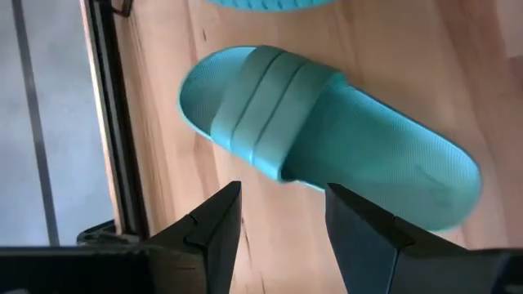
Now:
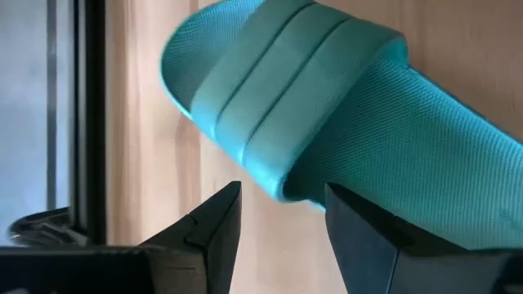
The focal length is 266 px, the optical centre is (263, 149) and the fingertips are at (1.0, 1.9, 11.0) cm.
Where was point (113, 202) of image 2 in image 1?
[151, 206]
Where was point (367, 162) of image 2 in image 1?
[331, 149]
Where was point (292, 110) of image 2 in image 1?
[279, 125]
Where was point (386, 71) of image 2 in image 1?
[335, 90]
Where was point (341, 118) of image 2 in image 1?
[311, 123]
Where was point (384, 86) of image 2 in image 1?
[335, 99]
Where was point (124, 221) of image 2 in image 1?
[162, 219]
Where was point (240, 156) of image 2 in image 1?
[249, 157]
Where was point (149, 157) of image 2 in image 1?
[175, 167]
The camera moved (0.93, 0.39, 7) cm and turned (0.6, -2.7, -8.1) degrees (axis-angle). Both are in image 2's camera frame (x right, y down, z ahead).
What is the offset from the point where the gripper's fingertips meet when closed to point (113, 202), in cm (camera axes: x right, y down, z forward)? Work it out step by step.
Match in image 1: (151, 206)
Lens distortion: small
Corrected for the turn = (151, 206) rotated by (-0.6, 2.7, 8.1) degrees = (158, 193)
Disparity in x = 158 - 113 = 45 px
Pixels from centre = 158 - 263 = -105 px
Depth = (focal length × move right - pixels from centre × move ahead) / disparity = (266 × 0.93 - (-105) × 7) / 45 = (247.38 - (-735)) / 45 = 982.38 / 45 = 21.8 cm
Right of the camera = (x - centre x) × depth / focal length = (113 - 263) × 21.8 / 266 = -12.3 cm
Down from the camera = (y - centre y) × depth / focal length = (202 - 149) × 21.8 / 266 = 4.3 cm
Offset = (right, down, depth) - fingertips = (-12.3, 4.3, 21.8) - (1.0, 1.9, 11.0) = (-13.3, 2.4, 10.8) cm
Between the fingers? no
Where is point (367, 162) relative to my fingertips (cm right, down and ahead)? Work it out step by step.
Match in image 1: (331, 149)
Lens distortion: small
Corrected for the turn = (331, 149) rotated by (-0.6, 2.7, 8.1) degrees = (344, 162)
Disparity in x = 344 - 367 = -23 px
Pixels from centre = 344 - 263 = 81 px
Depth = (focal length × move right - pixels from centre × move ahead) / disparity = (266 × 0.93 - 81 × 7) / (-23) = (247.38 - 567) / (-23) = -319.62 / (-23) = 13.9 cm
Right of the camera = (x - centre x) × depth / focal length = (367 - 263) × 13.9 / 266 = 5.4 cm
Down from the camera = (y - centre y) × depth / focal length = (162 - 149) × 13.9 / 266 = 0.7 cm
Offset = (right, down, depth) - fingertips = (5.4, 0.7, 13.9) - (1.0, 1.9, 11.0) = (4.4, -1.2, 2.9) cm
Between the fingers? no
